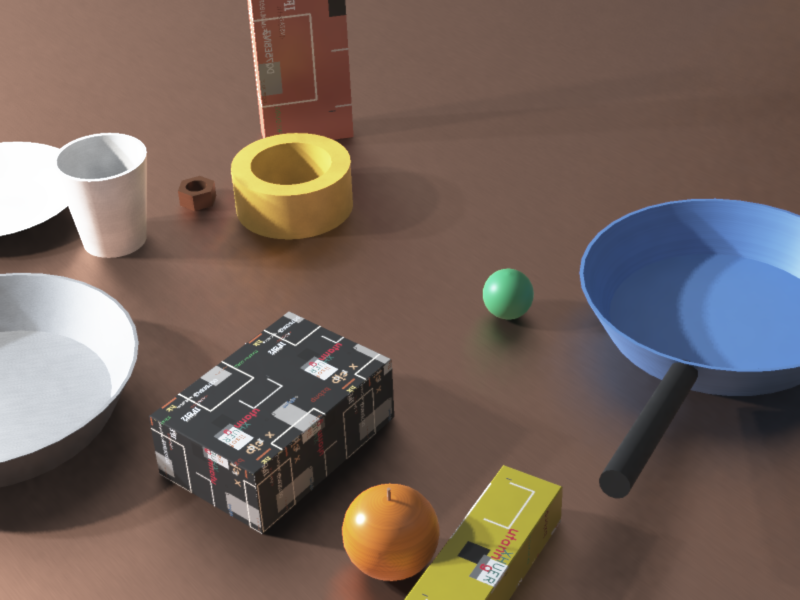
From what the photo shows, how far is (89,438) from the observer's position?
106.6 centimetres

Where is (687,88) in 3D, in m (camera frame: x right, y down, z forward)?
(0.308, -0.227, 1.499)

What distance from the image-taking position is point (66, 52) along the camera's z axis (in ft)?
5.299

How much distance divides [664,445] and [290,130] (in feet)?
1.817

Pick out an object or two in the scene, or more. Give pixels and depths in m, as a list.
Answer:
- nut (197, 193): 1.330 m
- box (273, 419): 1.005 m

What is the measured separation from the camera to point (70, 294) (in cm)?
117.5

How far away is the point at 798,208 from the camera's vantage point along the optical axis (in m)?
1.307

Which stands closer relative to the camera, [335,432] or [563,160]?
[335,432]

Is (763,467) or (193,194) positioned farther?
(193,194)

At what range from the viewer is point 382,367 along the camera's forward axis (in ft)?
3.441

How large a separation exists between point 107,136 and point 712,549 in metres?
0.659

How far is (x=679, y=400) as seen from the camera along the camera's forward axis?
1.025 meters

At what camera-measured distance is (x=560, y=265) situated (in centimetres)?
124.6

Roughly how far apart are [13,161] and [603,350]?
2.077 ft

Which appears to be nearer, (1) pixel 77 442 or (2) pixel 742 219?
(1) pixel 77 442

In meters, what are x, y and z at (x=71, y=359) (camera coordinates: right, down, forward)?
(-0.271, 0.049, 1.155)

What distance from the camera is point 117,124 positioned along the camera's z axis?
1476 mm

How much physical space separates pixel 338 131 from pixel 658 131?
12.87 inches
